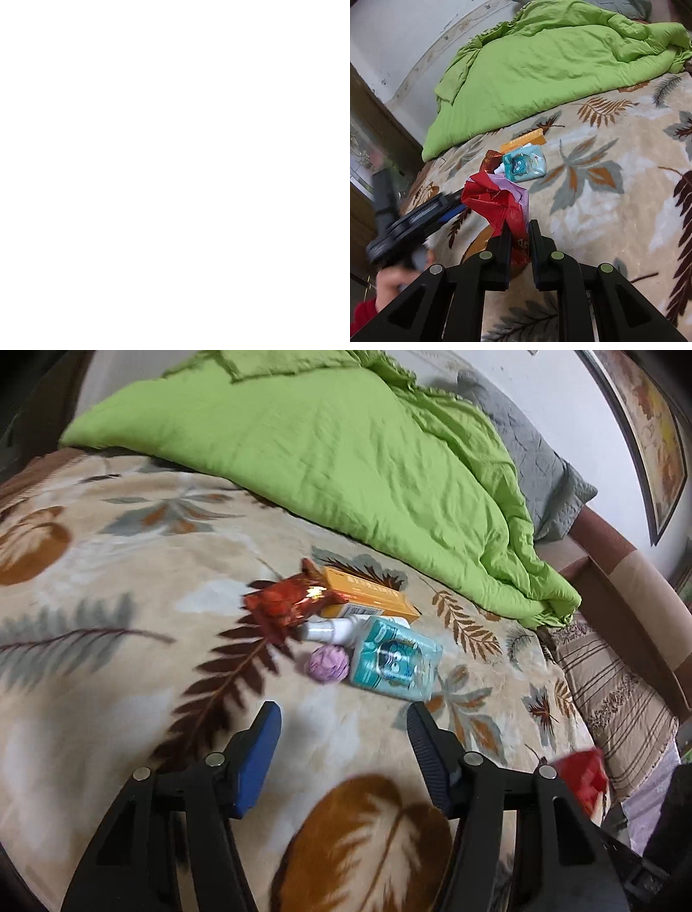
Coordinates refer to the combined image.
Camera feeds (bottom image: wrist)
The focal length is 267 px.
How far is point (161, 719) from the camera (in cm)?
11.3
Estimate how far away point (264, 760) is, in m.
0.092
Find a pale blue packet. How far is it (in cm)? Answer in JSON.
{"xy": [391, 659], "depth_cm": 20.7}
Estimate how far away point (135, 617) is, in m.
0.133
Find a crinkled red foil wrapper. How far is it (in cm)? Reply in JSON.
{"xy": [287, 603], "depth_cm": 18.9}
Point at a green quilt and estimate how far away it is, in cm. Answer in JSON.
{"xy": [324, 450], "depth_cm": 33.2}
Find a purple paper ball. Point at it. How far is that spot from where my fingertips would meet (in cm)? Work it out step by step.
Where the fingertips would meet: at (343, 707), depth ≈ 13.1 cm
Purple paper ball: at (327, 663), depth ≈ 18.8 cm
Ahead = object depth - fingertip depth = 18.8 - 13.1 = 5.7 cm
Right of the fingertips ≈ -1.2 cm
Down from the fingertips ≈ -1.6 cm
Total distance = √(ahead² + right² + down²) = √(5.7² + (-1.2)² + (-1.6)²) = 6.0 cm
